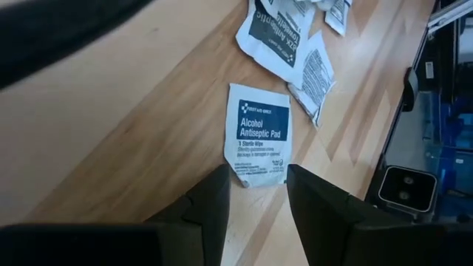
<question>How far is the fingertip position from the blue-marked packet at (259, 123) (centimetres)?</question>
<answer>2.6</answer>
